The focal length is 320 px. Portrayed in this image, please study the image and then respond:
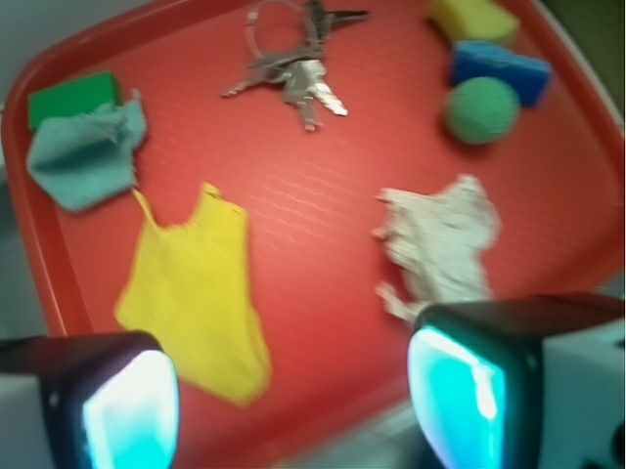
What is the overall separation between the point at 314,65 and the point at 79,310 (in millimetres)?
218

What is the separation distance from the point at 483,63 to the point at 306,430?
252mm

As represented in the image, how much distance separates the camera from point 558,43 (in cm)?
21.8

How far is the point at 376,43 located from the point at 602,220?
20.4 cm

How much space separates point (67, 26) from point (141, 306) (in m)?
0.204

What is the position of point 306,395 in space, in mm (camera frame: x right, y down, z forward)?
(5, 91, 186)

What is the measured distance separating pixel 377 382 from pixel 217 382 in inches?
3.58

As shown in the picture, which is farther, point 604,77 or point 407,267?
point 604,77

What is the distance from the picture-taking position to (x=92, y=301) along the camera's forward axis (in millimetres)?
193

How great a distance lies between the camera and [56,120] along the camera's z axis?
0.578 ft

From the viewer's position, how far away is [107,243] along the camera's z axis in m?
0.199

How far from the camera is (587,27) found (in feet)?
0.744

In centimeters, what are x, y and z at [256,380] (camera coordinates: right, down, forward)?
(-2.3, 8.1, 18.3)

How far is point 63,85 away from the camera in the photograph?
0.202m

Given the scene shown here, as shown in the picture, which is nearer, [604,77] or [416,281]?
[416,281]

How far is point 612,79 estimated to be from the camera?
221 mm

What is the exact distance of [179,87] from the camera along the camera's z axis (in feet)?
0.714

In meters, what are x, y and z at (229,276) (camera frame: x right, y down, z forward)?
(-0.039, 0.021, 0.187)

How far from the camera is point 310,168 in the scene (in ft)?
0.686

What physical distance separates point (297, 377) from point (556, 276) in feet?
0.587
